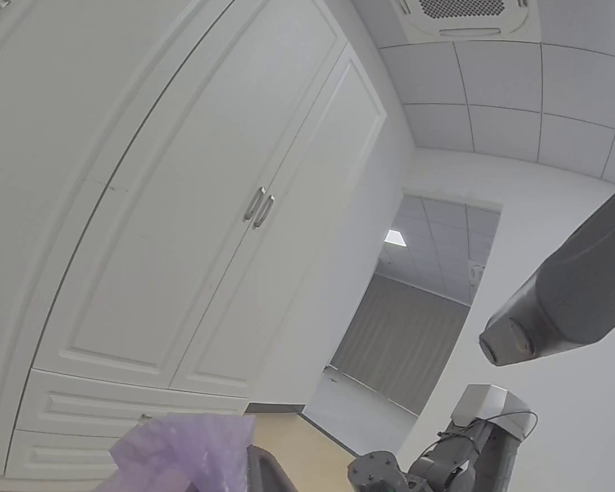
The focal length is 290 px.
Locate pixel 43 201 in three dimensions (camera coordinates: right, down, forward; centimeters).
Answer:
(-48.3, -10.7, 41.2)

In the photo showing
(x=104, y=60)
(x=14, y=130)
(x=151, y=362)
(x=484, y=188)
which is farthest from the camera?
(x=484, y=188)

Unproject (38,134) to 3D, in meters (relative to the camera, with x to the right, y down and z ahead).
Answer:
(-0.469, -0.234, 0.385)

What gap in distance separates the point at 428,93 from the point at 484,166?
839 millimetres

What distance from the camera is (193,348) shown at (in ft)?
2.515

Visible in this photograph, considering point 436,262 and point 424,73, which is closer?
point 424,73

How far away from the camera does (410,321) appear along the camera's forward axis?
217.81 inches

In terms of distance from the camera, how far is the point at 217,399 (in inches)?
34.46

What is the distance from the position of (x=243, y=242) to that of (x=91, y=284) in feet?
1.412

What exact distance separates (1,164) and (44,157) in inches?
3.18

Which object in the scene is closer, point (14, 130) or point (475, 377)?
point (14, 130)

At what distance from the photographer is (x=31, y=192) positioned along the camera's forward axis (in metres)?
0.391

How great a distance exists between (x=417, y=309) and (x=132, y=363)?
5.754 meters

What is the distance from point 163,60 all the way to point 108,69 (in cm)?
12.5

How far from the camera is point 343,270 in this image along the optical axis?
8.136 ft

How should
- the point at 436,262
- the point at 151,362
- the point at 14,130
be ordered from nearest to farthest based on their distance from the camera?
the point at 14,130 → the point at 151,362 → the point at 436,262

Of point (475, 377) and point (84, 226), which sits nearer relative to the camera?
point (84, 226)

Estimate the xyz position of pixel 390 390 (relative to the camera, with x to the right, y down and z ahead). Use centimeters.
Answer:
(156.5, 247.4, 480.4)

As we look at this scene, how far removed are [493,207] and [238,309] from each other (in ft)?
8.209

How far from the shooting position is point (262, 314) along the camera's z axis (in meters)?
0.965

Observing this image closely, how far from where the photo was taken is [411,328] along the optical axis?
5456mm

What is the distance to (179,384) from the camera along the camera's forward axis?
0.746 meters

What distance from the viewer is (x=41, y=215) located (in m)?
0.412
